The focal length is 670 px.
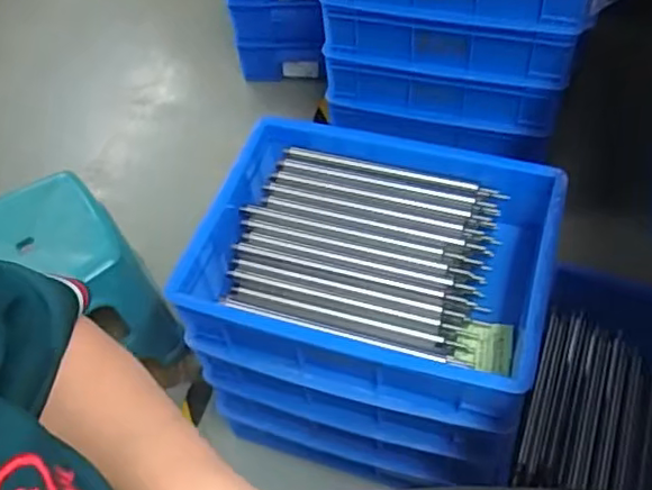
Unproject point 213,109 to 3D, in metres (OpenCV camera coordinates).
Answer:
(-0.260, -0.312, 1.542)

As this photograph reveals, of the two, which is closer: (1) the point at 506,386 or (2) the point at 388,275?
(1) the point at 506,386

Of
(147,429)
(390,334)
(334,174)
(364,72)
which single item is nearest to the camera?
(147,429)

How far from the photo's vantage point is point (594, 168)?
1355 millimetres

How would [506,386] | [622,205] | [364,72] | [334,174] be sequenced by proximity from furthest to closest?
[622,205] > [364,72] > [334,174] > [506,386]

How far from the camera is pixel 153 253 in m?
1.347

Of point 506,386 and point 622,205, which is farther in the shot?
point 622,205

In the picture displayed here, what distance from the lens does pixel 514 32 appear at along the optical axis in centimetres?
97.0

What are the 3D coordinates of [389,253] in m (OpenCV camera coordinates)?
(0.075, 0.010, 0.792)

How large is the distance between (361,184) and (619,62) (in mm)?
812

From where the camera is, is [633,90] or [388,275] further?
[633,90]

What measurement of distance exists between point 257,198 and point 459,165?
25.6 centimetres

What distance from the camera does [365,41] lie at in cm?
107.9

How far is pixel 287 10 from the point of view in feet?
4.528

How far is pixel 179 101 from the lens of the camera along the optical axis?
154.7 cm

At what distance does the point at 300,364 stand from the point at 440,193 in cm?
26.8

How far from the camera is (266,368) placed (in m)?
0.796

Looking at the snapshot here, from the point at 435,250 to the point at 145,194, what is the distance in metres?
0.799

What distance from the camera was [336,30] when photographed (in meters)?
1.088

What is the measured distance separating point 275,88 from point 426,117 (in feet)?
1.590

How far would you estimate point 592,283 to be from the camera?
1056mm

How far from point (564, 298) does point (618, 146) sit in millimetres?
436

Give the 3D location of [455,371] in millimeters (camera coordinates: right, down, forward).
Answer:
(129, 126, 668)
